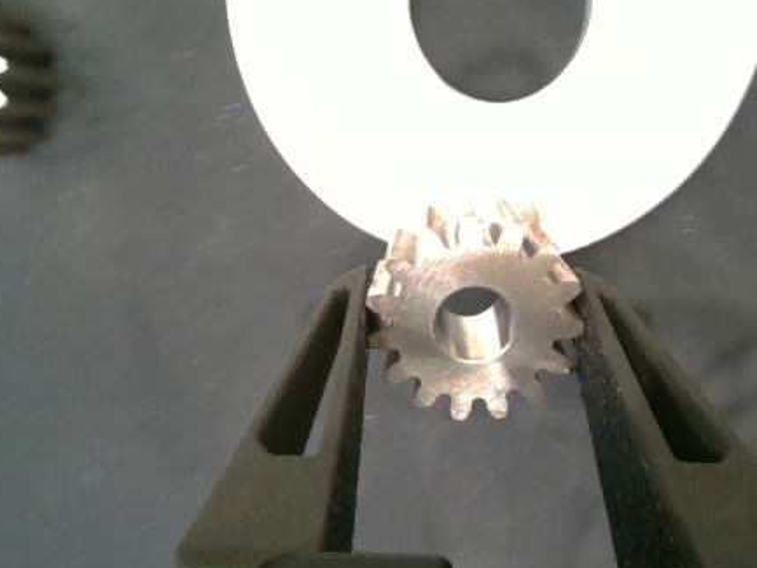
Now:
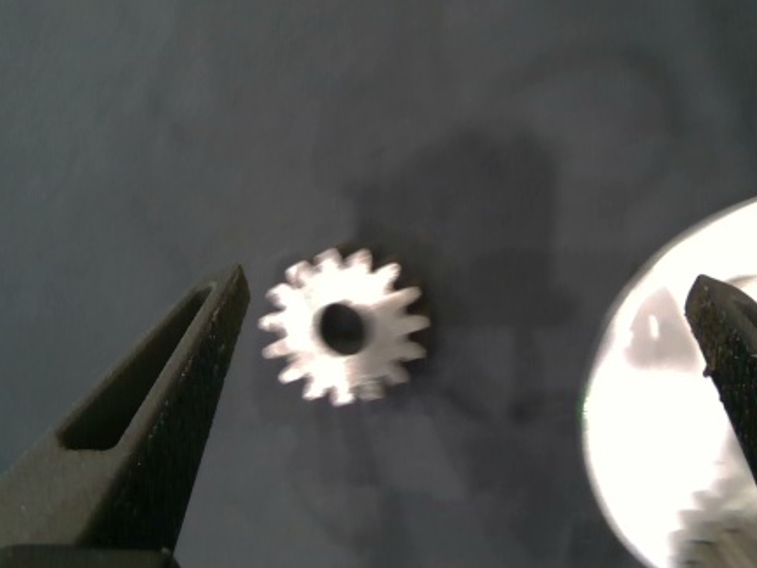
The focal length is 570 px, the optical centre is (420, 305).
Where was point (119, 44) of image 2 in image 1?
out of view
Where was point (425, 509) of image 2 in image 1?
[161, 275]
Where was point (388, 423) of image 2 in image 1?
[80, 193]
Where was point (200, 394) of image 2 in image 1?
on the gripper
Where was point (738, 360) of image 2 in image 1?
on the gripper
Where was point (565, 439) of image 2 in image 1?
[262, 143]
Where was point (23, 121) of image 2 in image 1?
out of view
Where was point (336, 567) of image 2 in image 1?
[108, 369]
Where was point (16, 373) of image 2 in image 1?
out of view
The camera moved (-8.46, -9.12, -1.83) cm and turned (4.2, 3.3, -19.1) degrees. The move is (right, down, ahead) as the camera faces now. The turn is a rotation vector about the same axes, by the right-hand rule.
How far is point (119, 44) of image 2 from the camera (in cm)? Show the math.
Same point in image 1: out of view, so can't triangulate
Depth by eye ≈ 15.9 cm
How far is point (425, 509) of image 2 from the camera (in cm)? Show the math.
Same point in image 1: (161, 275)
Lens distortion: small
Without the rotation = (161, 275) rotated by (-4.2, -3.3, 19.1) degrees = (141, 225)
Shift in x = 141 - 425 = -284 px
Pixels from centre = 141 - 420 = -279 px
Depth = (focal length * move right - pixels from centre * move ahead) / shift = (570 * (-8.46) - (-279) * (-1.83)) / (-284) = (-4822.2 - 510.57) / (-284) = -5332.77 / (-284) = 18.8 cm
